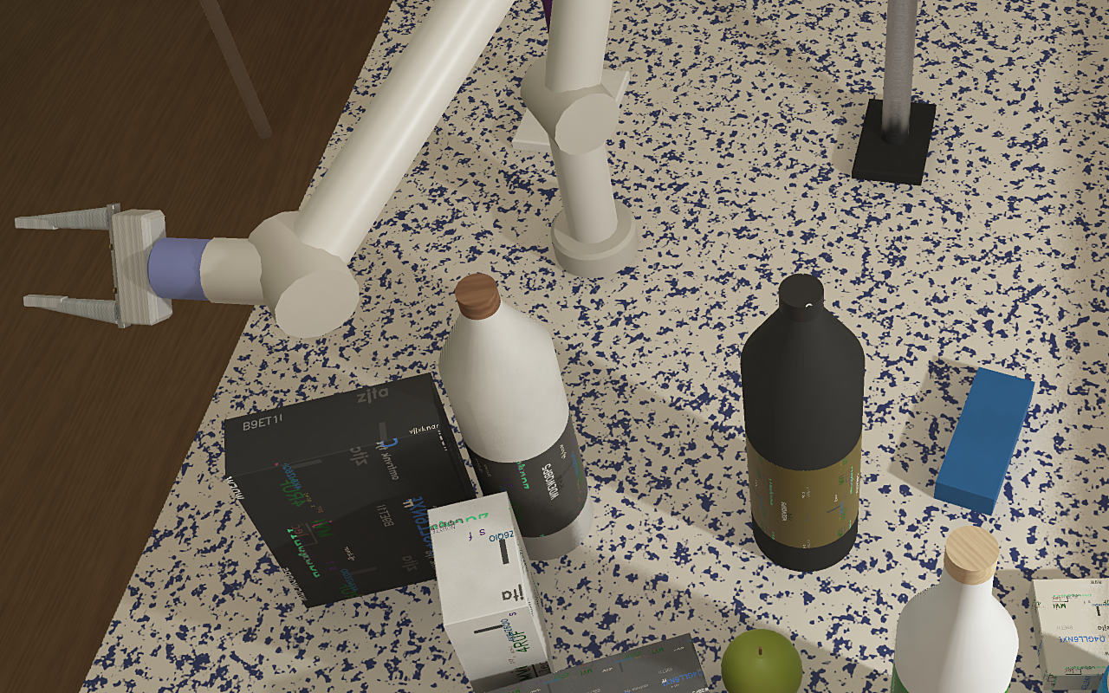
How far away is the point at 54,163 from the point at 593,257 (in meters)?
1.793

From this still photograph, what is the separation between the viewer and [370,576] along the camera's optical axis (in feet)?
3.820

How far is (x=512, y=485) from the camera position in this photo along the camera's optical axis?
42.84 inches

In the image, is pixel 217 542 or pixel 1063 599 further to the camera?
pixel 217 542

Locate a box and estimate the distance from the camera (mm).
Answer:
(489, 592), 996 mm

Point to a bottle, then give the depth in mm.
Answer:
(803, 430), 976 mm

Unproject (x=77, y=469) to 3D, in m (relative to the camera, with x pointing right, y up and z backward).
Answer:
(-0.791, -0.203, -2.280)

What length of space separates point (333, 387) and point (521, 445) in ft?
1.139

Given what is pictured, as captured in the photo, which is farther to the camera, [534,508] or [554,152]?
[554,152]

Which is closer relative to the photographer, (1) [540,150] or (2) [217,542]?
(2) [217,542]

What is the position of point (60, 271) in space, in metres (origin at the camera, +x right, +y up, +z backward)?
(-0.926, 0.140, -2.576)

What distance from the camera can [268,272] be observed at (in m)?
0.997

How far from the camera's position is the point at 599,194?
130.4 centimetres

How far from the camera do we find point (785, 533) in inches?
43.17

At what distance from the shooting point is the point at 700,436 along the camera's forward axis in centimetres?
123.6

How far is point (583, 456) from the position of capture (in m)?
1.241

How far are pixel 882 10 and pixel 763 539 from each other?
70.9cm

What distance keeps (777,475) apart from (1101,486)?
310mm

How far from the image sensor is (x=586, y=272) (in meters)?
1.360
